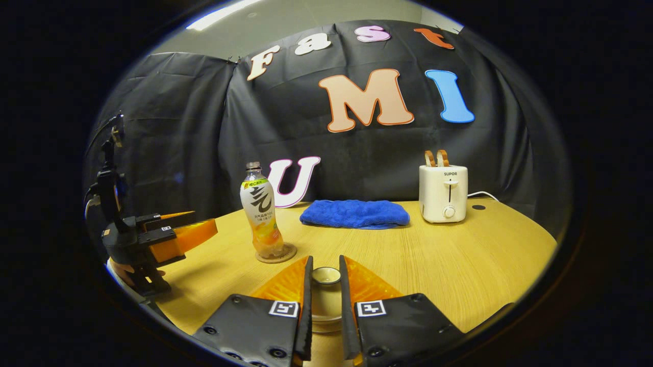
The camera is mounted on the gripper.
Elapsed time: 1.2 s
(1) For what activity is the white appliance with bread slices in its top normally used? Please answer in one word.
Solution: Toasting
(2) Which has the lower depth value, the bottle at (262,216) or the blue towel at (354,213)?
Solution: the bottle
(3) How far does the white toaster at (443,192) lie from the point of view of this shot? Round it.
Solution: approximately 0.35 metres
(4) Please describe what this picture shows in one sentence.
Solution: A fisheye view shows a gripper with orange fingers over a wooden table holding several household items, in front of a black cloth backdrop decorated with colourful letters.
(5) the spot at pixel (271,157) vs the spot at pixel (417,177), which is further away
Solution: the spot at pixel (271,157)
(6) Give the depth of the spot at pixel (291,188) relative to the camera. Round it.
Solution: approximately 0.85 metres
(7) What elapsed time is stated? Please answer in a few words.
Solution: 1.2 seconds
